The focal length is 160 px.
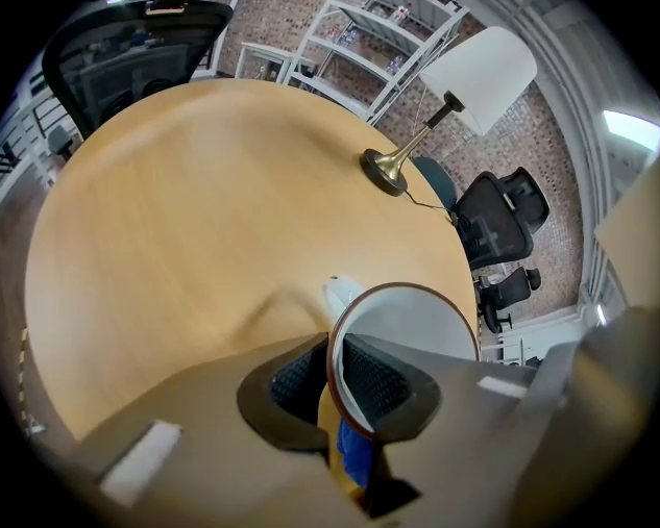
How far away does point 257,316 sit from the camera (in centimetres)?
11.9

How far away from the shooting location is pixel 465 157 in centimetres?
131.8

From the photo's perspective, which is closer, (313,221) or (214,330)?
(214,330)

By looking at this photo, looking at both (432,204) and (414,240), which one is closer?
(414,240)

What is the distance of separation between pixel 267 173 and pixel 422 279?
11.56 inches

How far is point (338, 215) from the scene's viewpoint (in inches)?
8.15

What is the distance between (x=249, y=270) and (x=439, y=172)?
1.173 m

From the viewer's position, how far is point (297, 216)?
0.175m

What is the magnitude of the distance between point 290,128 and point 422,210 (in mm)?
372

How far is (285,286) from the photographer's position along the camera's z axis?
14.0cm

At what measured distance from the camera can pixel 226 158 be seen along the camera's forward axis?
6.14 inches

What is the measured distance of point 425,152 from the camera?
1.505m

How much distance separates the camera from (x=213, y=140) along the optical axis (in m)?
0.155

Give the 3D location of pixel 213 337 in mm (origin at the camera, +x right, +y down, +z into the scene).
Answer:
(-88, 56, 97)

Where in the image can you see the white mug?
(414,320)

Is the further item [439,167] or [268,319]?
[439,167]

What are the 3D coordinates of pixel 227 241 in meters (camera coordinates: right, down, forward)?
(-0.093, -0.021, 0.129)

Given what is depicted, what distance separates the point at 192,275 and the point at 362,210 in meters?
0.229
